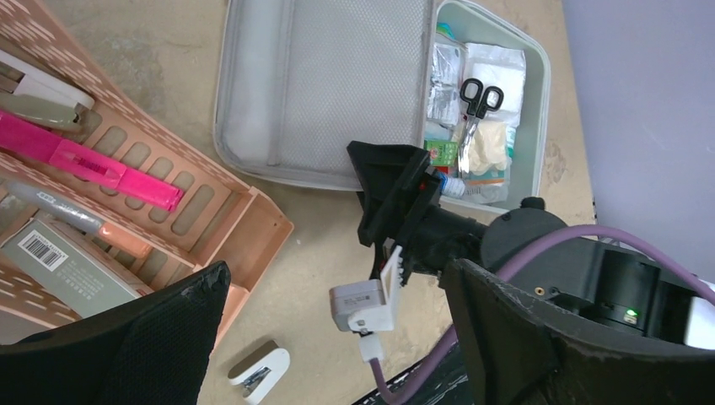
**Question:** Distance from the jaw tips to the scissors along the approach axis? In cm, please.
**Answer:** ~36.3 cm.

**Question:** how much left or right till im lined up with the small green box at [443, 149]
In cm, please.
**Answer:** Right 11.7 cm.

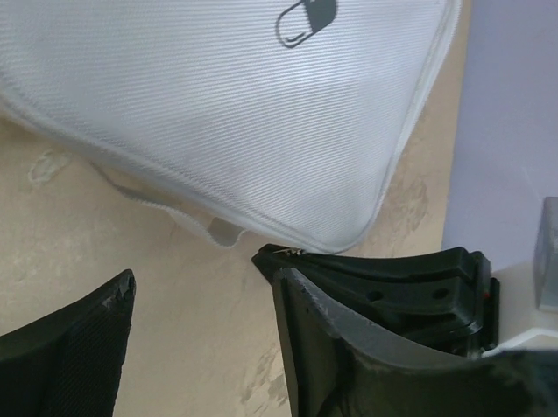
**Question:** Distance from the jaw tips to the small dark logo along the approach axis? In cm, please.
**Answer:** ~10.6 cm.

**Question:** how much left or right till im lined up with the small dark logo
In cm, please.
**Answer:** Right 4.1 cm.

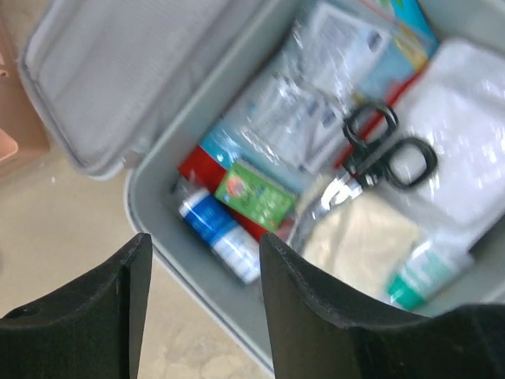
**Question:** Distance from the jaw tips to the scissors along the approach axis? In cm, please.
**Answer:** ~9.2 cm.

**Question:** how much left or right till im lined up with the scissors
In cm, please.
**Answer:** Right 10.7 cm.

